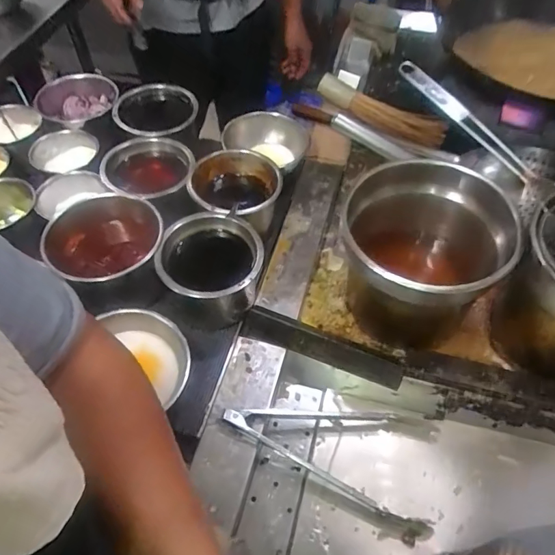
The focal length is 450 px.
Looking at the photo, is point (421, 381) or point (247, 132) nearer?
point (421, 381)

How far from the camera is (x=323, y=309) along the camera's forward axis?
0.746 meters

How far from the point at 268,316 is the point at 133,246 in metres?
0.260

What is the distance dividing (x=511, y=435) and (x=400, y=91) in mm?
934

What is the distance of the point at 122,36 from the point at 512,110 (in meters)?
1.041

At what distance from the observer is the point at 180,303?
0.758 meters

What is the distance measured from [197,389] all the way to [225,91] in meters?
0.899

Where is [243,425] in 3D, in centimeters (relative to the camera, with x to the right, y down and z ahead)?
(-4.5, 19.8, 60.8)

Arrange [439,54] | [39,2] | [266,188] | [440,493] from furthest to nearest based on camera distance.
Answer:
[39,2] > [439,54] > [266,188] > [440,493]

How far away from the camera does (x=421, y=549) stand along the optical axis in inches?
22.32

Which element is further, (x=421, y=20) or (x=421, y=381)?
(x=421, y=20)

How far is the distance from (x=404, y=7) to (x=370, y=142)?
0.881 m

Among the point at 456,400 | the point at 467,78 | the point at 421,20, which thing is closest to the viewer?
the point at 456,400

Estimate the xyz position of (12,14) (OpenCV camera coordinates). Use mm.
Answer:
(-697, -692, 1196)

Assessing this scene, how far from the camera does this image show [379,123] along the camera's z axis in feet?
3.346

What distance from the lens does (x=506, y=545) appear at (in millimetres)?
397

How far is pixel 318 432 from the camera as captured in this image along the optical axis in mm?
650

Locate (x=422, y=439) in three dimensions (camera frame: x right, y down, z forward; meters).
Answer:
(0.207, 0.232, 0.649)

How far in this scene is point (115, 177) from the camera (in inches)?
31.54

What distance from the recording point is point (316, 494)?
599 mm

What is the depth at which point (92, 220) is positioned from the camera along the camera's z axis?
759mm

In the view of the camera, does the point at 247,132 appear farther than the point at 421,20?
No

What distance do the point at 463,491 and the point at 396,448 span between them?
0.097 metres
